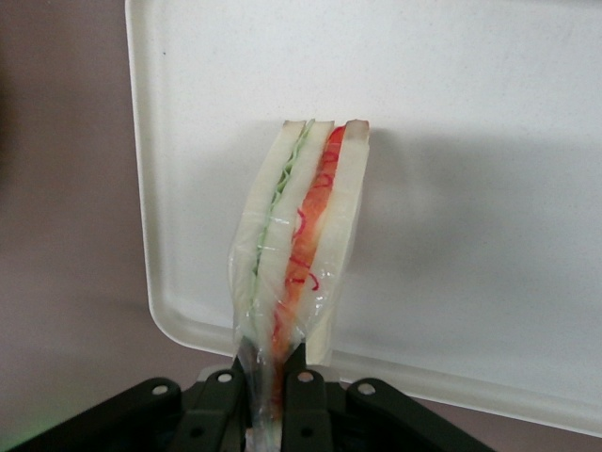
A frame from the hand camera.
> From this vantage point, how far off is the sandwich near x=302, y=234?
~15.3 cm
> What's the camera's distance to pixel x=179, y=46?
~21.5 cm
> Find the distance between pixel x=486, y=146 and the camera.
~20.7 cm
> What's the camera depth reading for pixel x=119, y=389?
~35.4 cm
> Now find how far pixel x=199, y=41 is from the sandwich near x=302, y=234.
~14.1 cm
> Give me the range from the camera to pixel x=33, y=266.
~31.0 cm
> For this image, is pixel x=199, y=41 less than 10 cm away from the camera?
nope
